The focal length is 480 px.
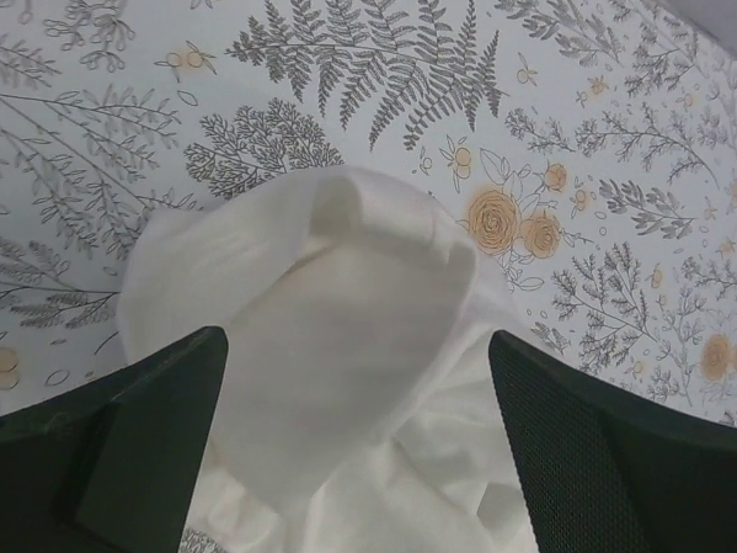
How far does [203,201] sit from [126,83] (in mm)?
58

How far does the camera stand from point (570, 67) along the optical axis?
307mm

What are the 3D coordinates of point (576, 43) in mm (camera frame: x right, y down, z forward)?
(132, -148, 308)

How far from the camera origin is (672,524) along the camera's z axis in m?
0.063

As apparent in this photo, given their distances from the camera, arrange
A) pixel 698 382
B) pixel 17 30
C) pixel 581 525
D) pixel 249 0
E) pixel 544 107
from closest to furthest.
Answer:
pixel 581 525 → pixel 17 30 → pixel 249 0 → pixel 544 107 → pixel 698 382

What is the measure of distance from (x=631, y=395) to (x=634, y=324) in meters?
0.298

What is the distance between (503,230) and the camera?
11.63 inches

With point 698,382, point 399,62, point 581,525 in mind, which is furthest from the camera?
point 698,382

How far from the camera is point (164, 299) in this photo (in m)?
0.202

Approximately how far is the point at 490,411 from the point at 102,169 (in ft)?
0.651

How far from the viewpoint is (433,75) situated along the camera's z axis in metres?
0.266

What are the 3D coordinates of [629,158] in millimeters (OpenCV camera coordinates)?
(181, -82, 337)

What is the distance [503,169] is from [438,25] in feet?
0.292

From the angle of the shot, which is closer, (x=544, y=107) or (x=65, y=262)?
(x=65, y=262)

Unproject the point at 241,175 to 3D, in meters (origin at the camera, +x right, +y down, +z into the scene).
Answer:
(-0.060, -0.048, 0.227)

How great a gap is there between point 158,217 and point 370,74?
0.422 ft

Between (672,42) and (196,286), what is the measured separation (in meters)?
0.366

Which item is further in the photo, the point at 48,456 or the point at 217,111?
the point at 217,111

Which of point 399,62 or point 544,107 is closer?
point 399,62

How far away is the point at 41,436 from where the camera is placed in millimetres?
65

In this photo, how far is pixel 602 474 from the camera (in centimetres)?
8.0

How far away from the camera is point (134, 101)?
205 mm

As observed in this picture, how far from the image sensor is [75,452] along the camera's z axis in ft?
0.234
